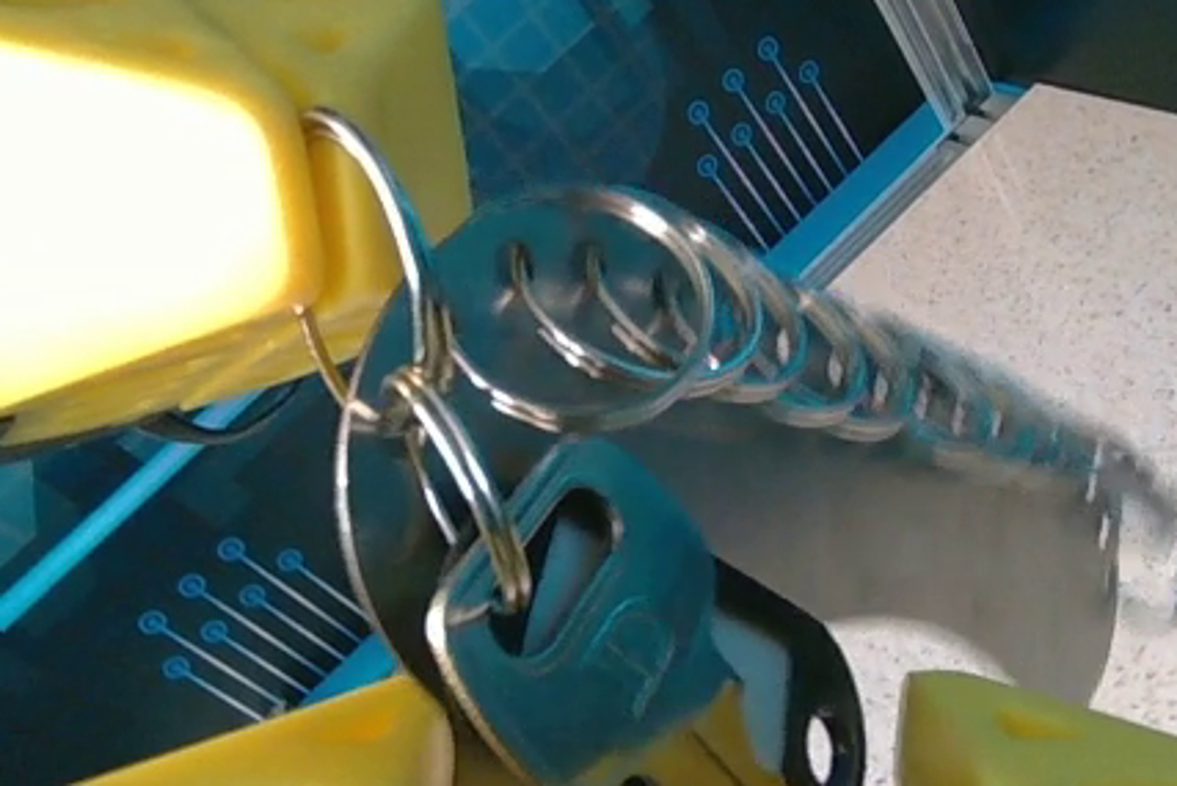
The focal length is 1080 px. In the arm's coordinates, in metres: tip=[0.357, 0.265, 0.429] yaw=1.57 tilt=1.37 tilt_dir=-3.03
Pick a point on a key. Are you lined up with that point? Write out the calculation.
Key: pixel (599, 646)
Going straight down, the gripper lands at: (687, 723)
Gap right in the image ≈ -0.002 m
Gap up in the image ≈ 0.002 m
Image right, in the arm's axes = (cos(yaw), sin(yaw)) = (cos(1.57), sin(1.57)) = (0.001, 1.000)
Image up, in the arm's axes = (-sin(yaw), cos(yaw)) = (-1.000, 0.001)
Move = gap right × image right + gap up × image up = -0.002 × (0.001, 1.000) + 0.002 × (-1.000, 0.001) = (-0.002, -0.002) m
New position = tip + move = (0.357, 0.265) + (-0.002, -0.002) = (0.355, 0.263) m
Length of the move = √((-0.002)² + (-0.002)²) = 0.003 m
Lined up (within 0.02 m)? 0.003 < 0.02, so yes
